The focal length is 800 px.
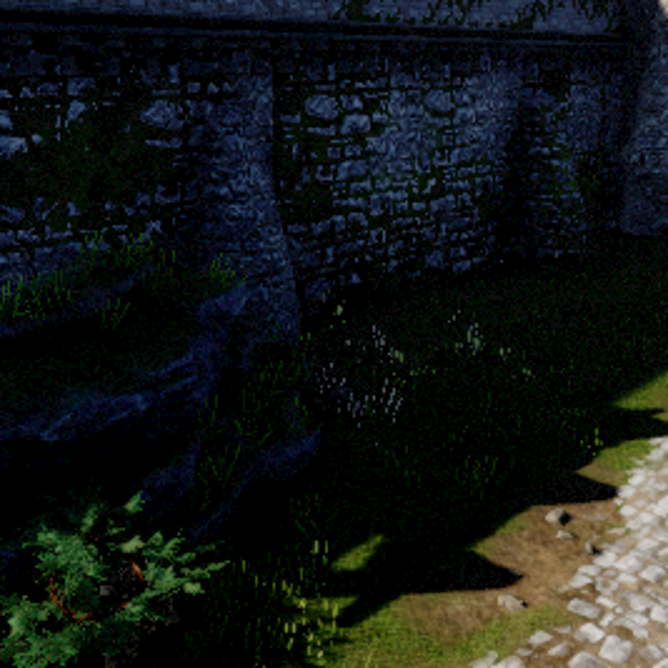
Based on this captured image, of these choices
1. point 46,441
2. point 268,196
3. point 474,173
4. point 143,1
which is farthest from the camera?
point 474,173

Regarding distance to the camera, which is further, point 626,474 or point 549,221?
point 549,221

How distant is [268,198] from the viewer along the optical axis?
1872cm

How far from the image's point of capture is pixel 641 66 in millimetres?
30738

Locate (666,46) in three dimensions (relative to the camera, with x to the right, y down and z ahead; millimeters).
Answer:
(12662, -11053, 29483)

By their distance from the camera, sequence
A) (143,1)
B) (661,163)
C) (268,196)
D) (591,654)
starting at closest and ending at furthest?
(591,654), (143,1), (268,196), (661,163)

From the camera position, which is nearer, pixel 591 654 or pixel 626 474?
pixel 591 654

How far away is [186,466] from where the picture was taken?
12.0 meters

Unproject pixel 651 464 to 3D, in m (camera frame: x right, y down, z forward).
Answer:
(5.23, 1.95, 14.34)

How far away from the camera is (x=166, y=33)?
1625 cm

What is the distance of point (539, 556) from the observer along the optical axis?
12.1 metres

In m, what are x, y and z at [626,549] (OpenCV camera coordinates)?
(3.97, 2.75, 12.10)

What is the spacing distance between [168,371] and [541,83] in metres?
20.4

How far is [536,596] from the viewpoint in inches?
440

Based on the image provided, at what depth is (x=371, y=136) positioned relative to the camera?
22.1 metres

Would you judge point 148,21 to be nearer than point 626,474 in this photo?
No

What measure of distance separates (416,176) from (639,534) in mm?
13818

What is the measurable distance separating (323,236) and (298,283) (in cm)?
148

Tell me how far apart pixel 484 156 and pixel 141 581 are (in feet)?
65.5

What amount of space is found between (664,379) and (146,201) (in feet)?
38.9

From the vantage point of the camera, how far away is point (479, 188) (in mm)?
26289

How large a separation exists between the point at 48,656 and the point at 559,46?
25.1 meters

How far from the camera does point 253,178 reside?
18370 mm
